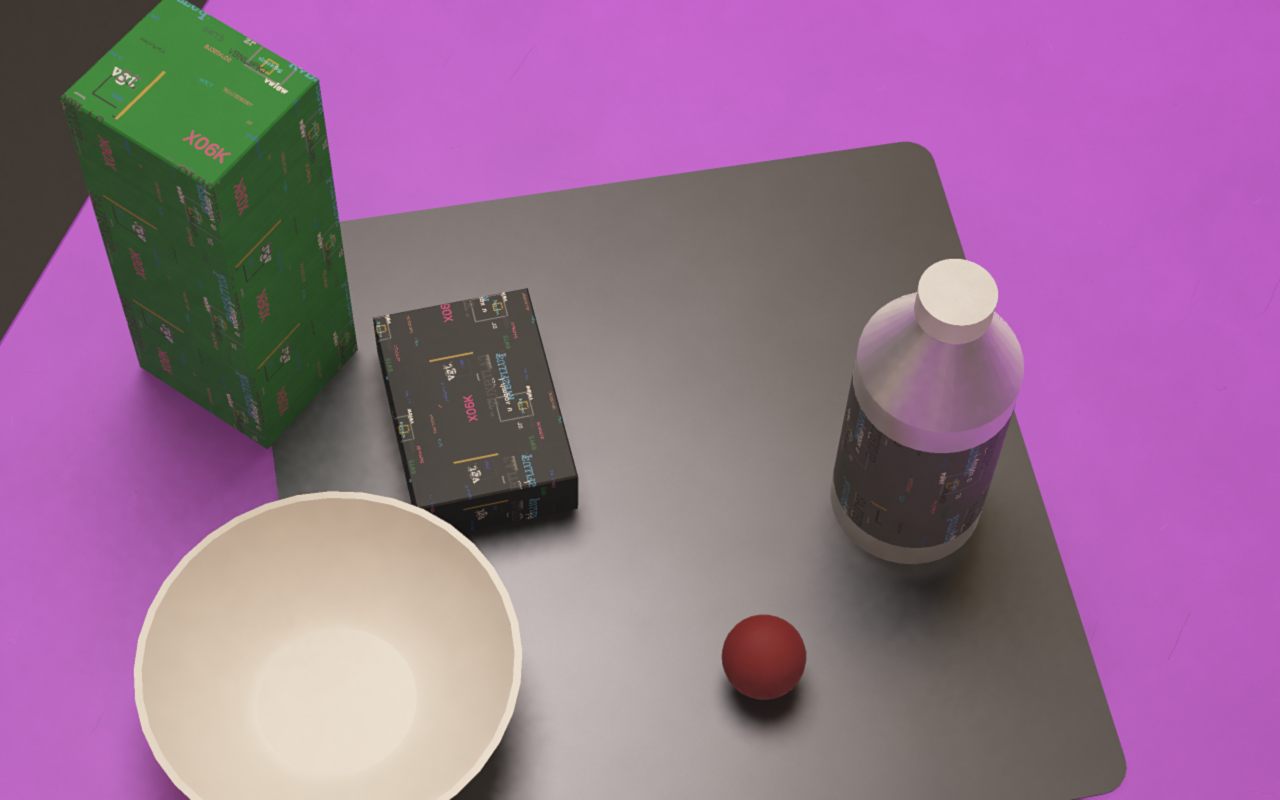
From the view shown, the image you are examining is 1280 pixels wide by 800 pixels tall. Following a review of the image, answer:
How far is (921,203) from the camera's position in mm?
1107

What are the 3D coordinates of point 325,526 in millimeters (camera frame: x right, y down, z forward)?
(-130, 52, 977)

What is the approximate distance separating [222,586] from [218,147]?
0.195 metres

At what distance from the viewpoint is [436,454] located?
0.997 meters

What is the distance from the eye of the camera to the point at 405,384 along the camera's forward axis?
101.4cm

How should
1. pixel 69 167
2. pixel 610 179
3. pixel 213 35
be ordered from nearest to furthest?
pixel 213 35, pixel 610 179, pixel 69 167

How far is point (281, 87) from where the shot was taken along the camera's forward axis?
2.914ft

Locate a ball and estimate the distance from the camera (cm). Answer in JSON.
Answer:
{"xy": [764, 657], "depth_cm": 94.9}

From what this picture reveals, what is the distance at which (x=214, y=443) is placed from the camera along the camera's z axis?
1.032 metres

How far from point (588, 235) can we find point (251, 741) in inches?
11.30

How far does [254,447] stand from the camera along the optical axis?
1031 mm

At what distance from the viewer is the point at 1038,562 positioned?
1.011 m

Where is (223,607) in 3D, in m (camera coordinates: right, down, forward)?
(-0.171, 0.085, 0.969)

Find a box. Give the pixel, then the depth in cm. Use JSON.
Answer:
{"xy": [217, 215], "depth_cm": 87.9}

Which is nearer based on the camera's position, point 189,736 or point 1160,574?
point 189,736

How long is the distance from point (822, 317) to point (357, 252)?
21.5 centimetres

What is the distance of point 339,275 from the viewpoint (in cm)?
99.9

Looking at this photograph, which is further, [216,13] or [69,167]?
[69,167]

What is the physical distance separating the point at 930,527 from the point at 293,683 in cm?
27.0
